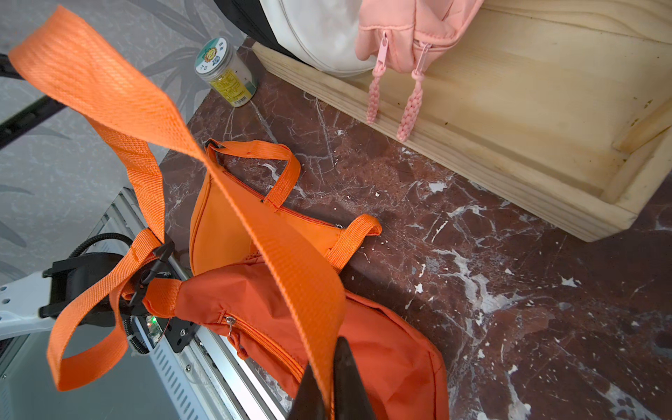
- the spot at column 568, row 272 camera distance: 0.241 m.
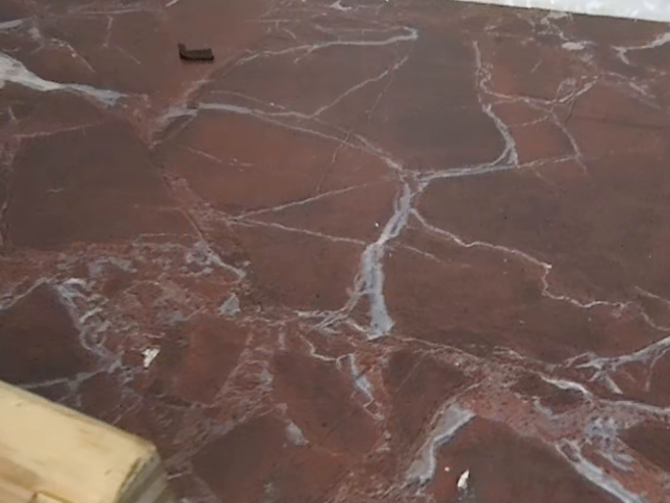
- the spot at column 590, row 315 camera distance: 0.236 m.
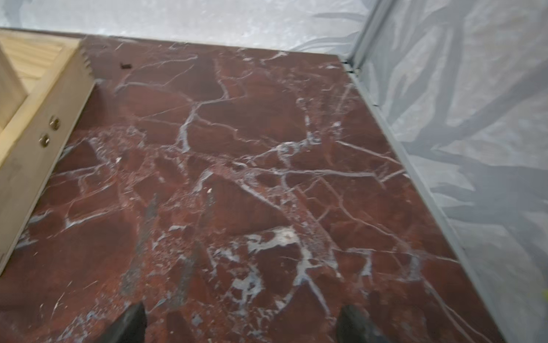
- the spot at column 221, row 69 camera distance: 0.379 m.
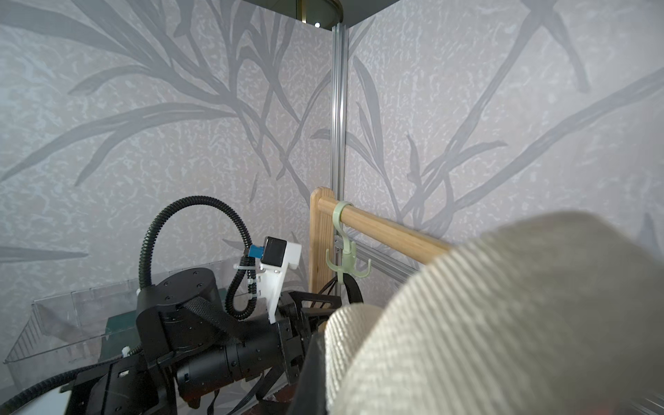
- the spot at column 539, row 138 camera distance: 0.350 m.
